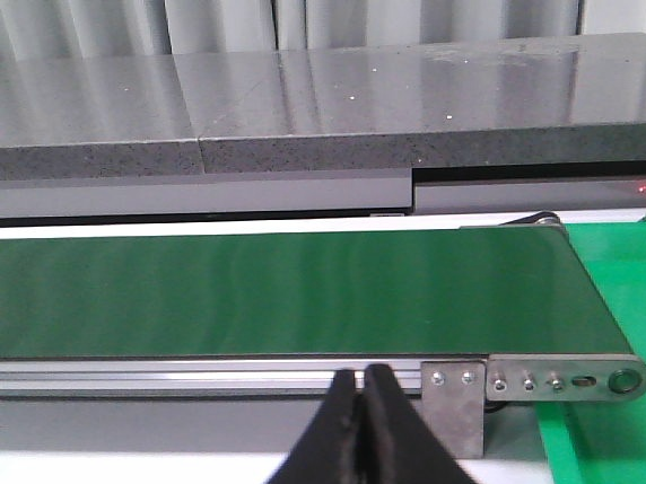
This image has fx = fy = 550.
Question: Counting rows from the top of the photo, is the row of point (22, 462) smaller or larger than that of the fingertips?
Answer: The row number is larger for point (22, 462).

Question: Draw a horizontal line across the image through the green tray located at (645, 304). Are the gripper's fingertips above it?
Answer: No.

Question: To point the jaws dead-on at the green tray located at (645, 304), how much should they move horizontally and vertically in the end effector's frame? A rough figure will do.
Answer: You'd move 22 centimeters right and 12 centimeters down.

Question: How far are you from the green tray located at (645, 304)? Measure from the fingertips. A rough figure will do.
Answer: That's about 39 centimeters.

